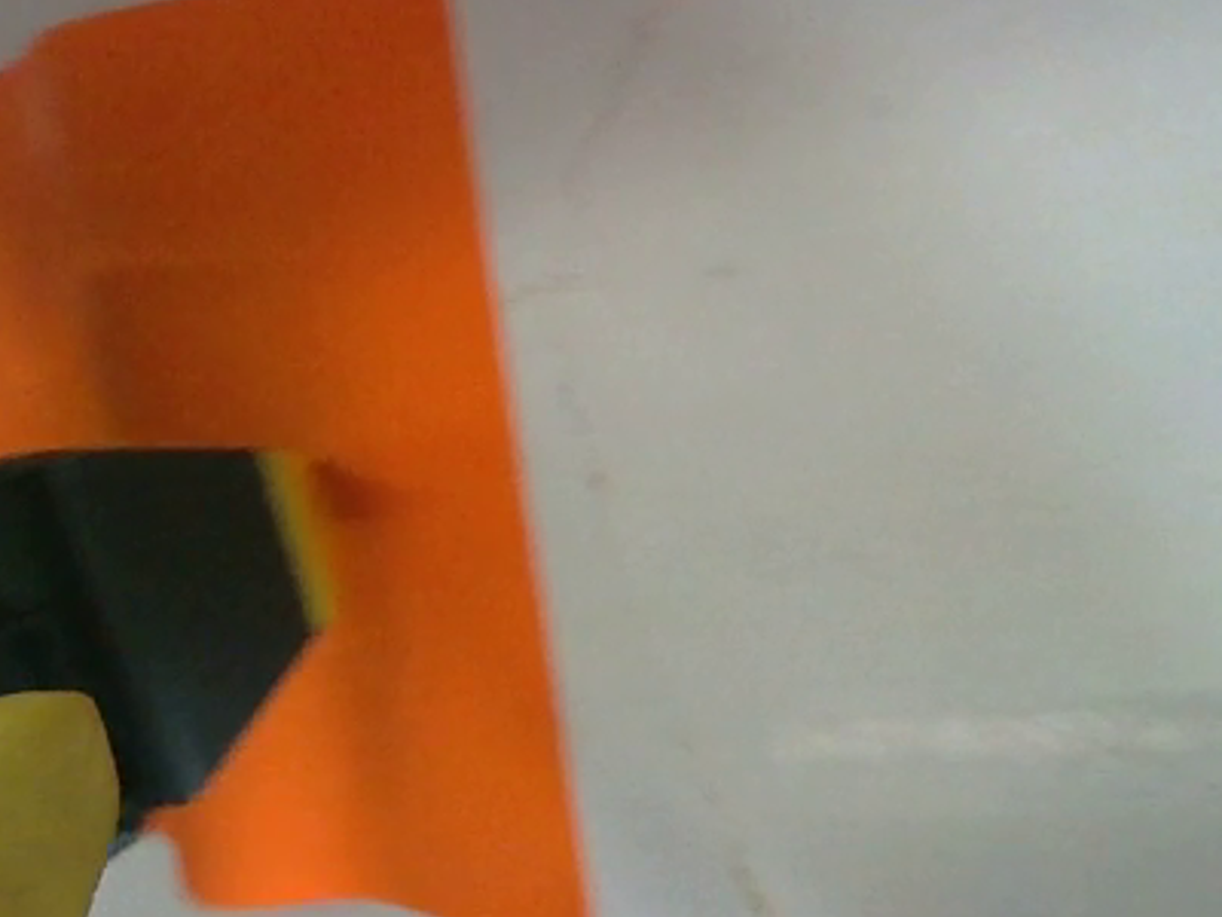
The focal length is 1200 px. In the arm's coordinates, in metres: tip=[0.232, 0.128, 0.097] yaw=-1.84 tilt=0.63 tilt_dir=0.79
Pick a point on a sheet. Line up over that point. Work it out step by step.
Sheet: at (392, 637)
Where the gripper would land: (1038, 483)
Gap right in the image ≈ -0.129 m
Gap up in the image ≈ -0.054 m
Image right, in the arm's axes = (cos(yaw), sin(yaw)) = (cos(-1.84), sin(-1.84)) = (-0.266, -0.964)
Image up, in the arm's axes = (-sin(yaw), cos(yaw)) = (0.964, -0.266)
Move = gap right × image right + gap up × image up = -0.129 × (-0.266, -0.964) + (-0.054) × (0.964, -0.266) = (-0.018, 0.139) m
New position = tip + move = (0.232, 0.128) + (-0.018, 0.139) = (0.214, 0.267) m
Distance to move = √((-0.018)² + 0.139²) = 0.140 m
Lined up already (within 0.02 m)? 0.140 ≥ 0.02, so no
